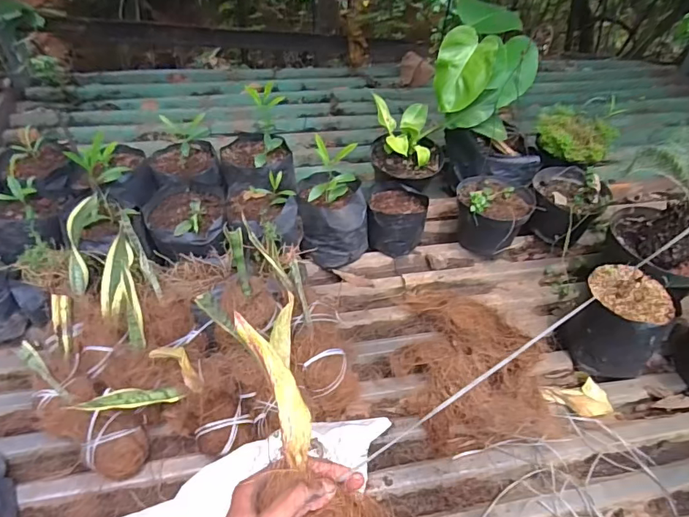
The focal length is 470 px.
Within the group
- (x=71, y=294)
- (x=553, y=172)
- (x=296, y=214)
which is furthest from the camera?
(x=553, y=172)

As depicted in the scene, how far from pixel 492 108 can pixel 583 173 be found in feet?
0.981

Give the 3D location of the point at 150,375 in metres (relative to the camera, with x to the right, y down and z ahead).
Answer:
(-0.294, 0.178, 0.720)

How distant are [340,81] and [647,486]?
1.390 metres

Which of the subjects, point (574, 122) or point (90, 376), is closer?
point (90, 376)

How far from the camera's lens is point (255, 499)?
32.5cm

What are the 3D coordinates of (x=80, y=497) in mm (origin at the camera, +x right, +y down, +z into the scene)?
(-392, 355, 696)

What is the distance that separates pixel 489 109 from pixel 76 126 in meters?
1.098

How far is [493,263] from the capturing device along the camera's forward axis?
1084 millimetres

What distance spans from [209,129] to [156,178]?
1.357 ft

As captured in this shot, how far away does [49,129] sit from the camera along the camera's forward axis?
4.361ft

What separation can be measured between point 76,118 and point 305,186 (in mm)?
797

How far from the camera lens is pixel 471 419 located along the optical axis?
0.738 m

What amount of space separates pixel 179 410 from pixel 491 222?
703 millimetres

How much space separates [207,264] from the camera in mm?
891

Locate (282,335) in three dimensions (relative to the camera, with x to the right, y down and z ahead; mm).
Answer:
(-101, 127, 772)

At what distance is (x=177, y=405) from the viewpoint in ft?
2.411

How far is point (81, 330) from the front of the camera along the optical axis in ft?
2.606

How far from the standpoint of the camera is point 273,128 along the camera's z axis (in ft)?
4.555

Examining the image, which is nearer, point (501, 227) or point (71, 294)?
point (71, 294)

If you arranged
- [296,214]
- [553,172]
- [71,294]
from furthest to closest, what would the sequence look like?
[553,172] > [296,214] > [71,294]

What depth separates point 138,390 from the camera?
2.288 feet

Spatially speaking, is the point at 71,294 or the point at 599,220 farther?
the point at 599,220
